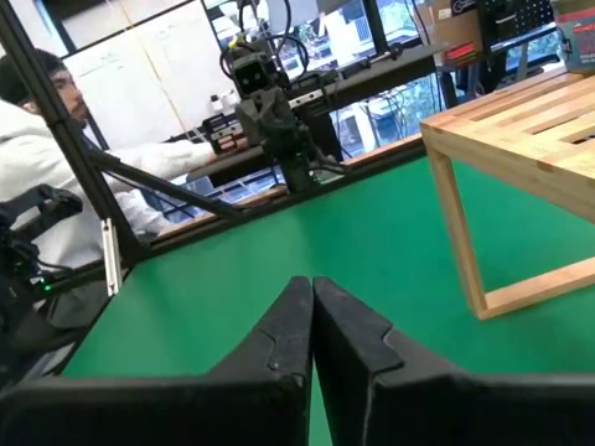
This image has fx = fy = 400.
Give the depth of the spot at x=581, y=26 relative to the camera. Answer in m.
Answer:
0.236 metres
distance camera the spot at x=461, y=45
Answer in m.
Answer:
1.987 metres
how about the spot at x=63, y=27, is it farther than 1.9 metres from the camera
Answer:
yep
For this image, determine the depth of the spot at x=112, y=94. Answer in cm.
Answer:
266.5 centimetres
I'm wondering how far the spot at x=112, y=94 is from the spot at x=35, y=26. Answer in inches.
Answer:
25.2 inches
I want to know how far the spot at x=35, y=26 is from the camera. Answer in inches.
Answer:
99.5 inches
